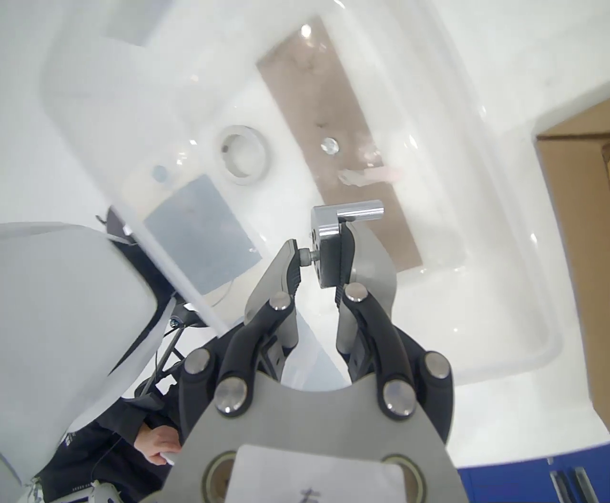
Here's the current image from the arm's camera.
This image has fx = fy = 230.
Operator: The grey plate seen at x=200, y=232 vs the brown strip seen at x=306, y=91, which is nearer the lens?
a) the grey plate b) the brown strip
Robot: b
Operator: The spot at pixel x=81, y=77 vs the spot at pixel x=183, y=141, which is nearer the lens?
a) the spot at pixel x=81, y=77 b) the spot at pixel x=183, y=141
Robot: a
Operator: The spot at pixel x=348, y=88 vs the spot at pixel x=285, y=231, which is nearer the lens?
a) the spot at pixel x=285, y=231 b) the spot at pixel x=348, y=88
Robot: b
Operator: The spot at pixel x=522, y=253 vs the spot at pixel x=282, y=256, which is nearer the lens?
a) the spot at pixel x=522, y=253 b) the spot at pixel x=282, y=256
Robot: b
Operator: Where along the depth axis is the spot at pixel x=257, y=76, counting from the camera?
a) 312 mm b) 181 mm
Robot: b
